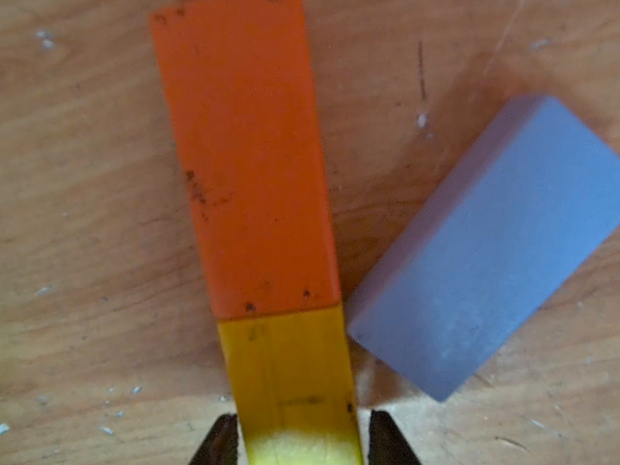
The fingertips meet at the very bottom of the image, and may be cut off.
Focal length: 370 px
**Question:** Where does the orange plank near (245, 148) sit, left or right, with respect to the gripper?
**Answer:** The answer is left.

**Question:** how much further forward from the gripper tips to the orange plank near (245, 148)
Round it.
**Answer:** About 1 cm, forward only.

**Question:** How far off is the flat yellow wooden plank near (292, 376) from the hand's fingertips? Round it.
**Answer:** It measures 2 cm.

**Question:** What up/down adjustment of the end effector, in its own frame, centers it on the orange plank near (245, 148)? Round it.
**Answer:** You'd move 7 cm up.

